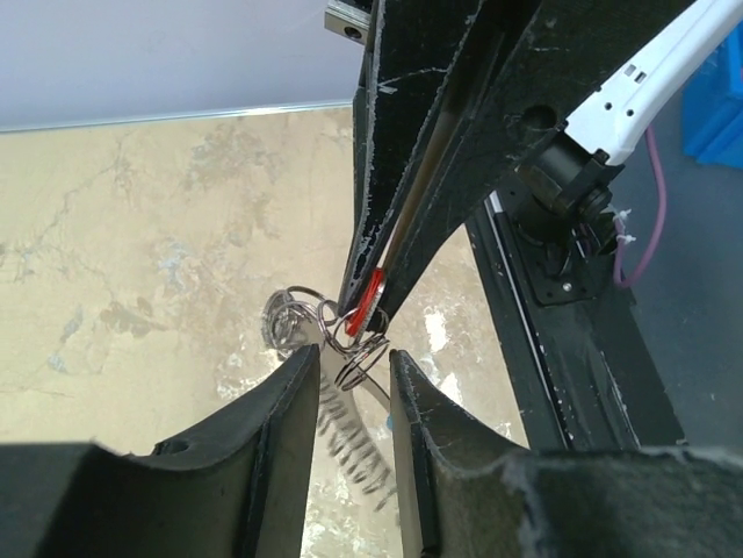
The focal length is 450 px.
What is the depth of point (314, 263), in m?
0.515
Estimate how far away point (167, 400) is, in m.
0.438
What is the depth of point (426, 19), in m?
0.087
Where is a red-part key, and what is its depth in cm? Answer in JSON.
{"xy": [360, 320], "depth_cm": 13.1}
